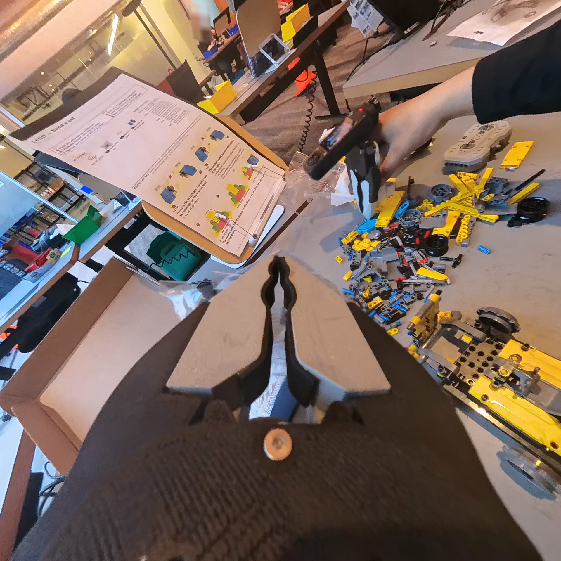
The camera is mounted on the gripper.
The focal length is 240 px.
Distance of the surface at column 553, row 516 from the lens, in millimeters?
195
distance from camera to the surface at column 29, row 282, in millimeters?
1592
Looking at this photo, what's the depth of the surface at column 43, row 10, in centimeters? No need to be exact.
391
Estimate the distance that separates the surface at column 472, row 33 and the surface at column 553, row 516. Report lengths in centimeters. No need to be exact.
78
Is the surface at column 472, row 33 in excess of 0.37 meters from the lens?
Yep.
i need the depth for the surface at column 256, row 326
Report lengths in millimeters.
84
